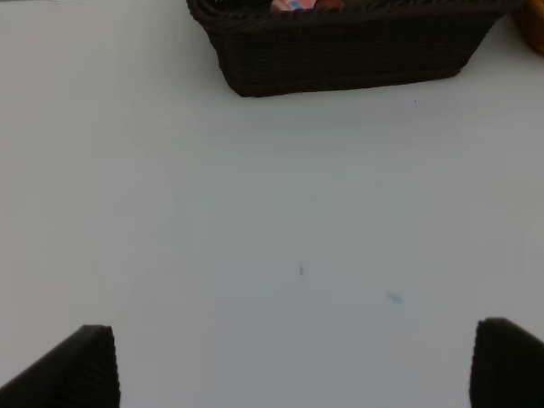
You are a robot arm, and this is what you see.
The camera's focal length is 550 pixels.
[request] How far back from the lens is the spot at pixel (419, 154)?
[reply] About 0.489 m from the camera.
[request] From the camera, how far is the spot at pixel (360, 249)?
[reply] Approximately 0.430 m.
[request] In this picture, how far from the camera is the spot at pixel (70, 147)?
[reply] The spot at pixel (70, 147) sits about 0.487 m away.
